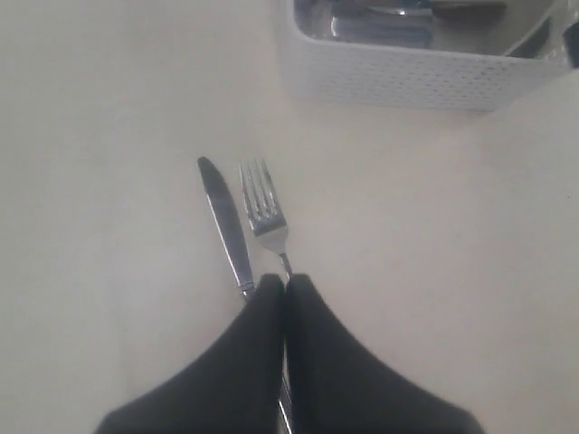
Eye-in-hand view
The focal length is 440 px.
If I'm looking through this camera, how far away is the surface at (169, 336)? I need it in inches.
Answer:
11.9
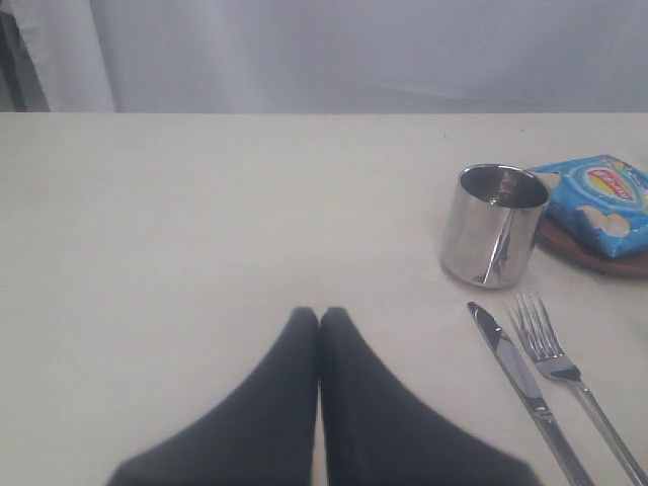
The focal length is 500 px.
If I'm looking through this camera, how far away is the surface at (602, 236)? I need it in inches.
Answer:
16.5
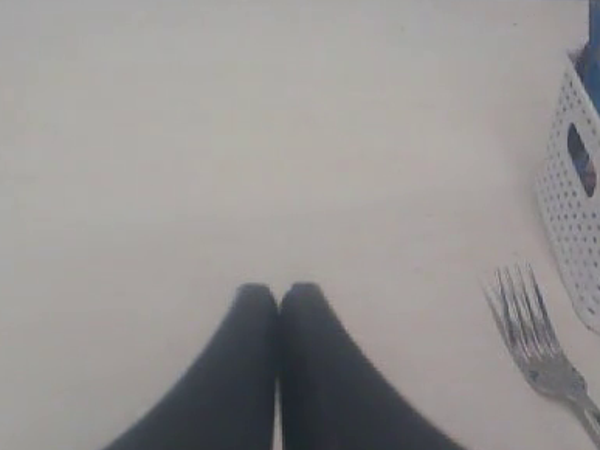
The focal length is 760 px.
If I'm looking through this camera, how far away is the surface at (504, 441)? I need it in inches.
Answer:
12.8
